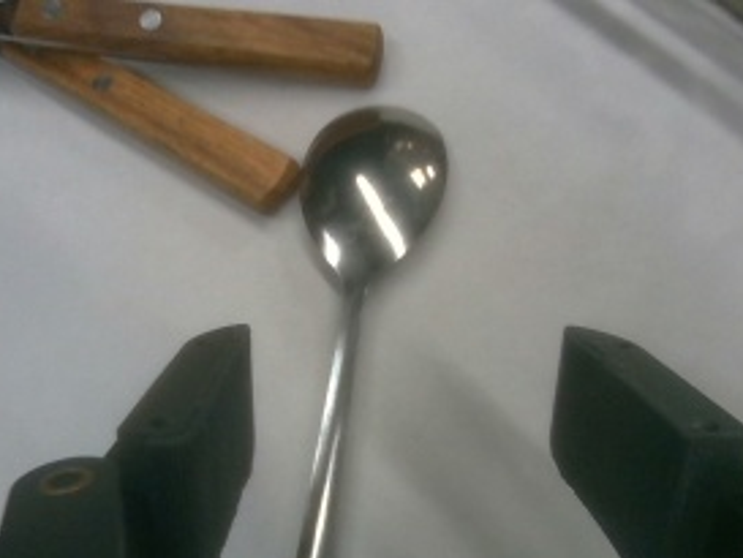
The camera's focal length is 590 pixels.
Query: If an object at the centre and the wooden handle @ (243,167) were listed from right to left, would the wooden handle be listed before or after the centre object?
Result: after
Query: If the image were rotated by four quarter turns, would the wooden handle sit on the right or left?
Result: left
